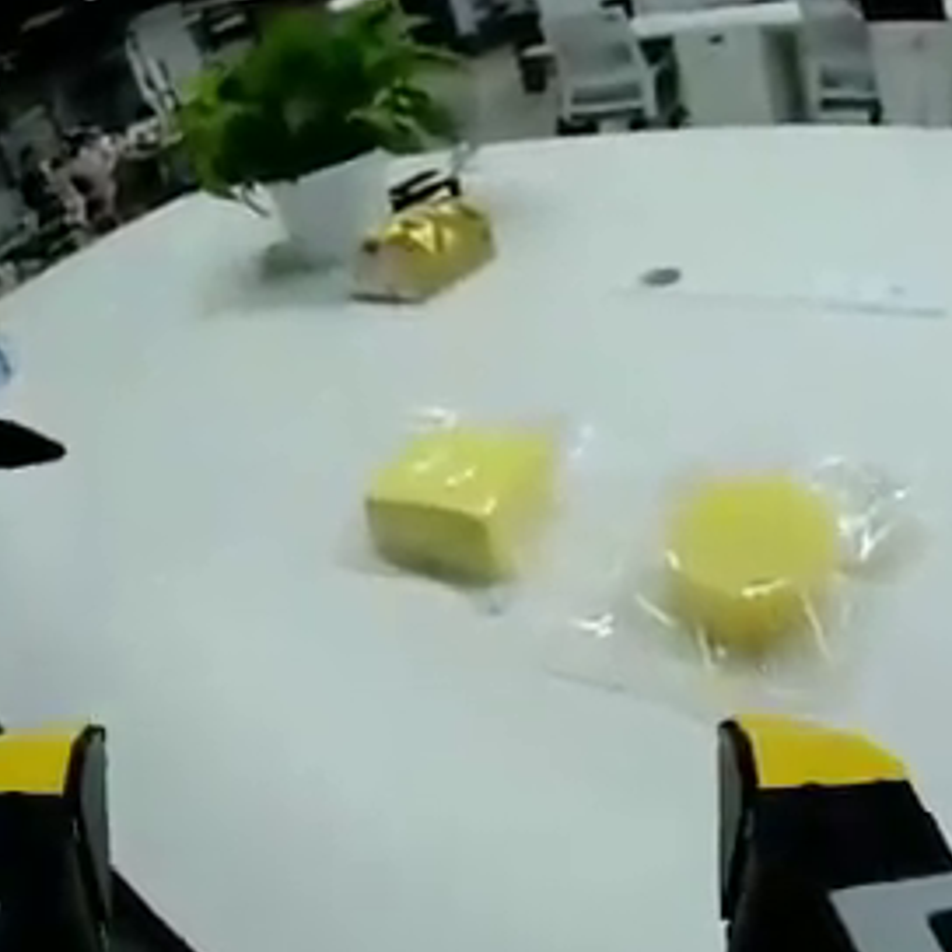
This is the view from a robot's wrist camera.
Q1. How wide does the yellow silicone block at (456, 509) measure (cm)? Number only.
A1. 9.6

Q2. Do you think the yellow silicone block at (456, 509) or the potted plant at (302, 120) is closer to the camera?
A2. yellow silicone block

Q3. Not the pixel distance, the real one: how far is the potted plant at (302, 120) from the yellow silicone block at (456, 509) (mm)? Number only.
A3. 526

